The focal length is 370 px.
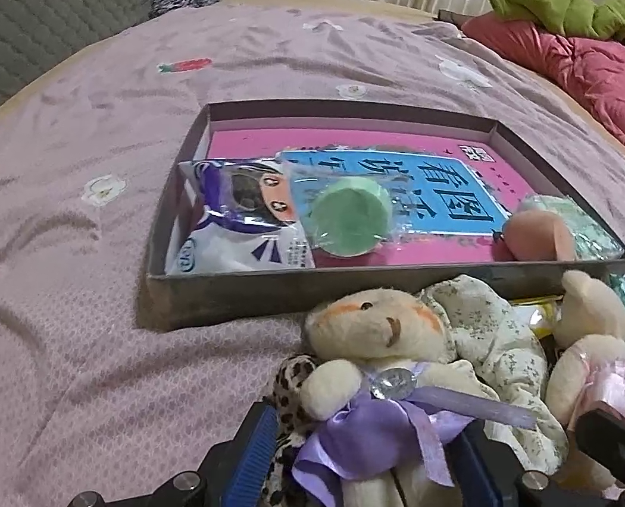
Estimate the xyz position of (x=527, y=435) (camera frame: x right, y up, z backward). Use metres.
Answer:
(0.079, -0.066, -0.106)

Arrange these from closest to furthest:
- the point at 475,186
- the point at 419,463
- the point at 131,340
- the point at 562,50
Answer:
the point at 419,463 < the point at 131,340 < the point at 475,186 < the point at 562,50

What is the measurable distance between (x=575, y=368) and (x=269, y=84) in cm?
40.6

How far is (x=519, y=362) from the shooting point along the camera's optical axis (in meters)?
0.134

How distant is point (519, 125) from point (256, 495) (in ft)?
1.532

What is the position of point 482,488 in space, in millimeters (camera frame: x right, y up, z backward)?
(38, -54, -65)

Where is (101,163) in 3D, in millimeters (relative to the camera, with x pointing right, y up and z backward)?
(-178, 81, -265)

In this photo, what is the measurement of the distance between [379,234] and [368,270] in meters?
0.038

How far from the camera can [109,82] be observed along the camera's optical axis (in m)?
0.403

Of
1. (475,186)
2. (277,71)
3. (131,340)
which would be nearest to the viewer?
(131,340)

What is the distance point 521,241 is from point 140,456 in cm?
23.1

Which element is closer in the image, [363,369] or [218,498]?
[218,498]

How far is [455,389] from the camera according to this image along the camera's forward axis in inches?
4.27

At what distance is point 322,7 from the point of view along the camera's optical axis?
3.191 feet

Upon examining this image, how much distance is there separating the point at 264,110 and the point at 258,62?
7.08 inches

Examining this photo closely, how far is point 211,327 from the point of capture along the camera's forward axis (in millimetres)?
154

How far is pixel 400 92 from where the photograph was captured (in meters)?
0.401

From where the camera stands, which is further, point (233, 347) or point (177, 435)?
point (233, 347)

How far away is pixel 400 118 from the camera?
33.6cm

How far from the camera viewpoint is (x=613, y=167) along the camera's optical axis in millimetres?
395

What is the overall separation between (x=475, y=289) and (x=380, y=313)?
56 millimetres

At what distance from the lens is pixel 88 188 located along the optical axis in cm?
24.1
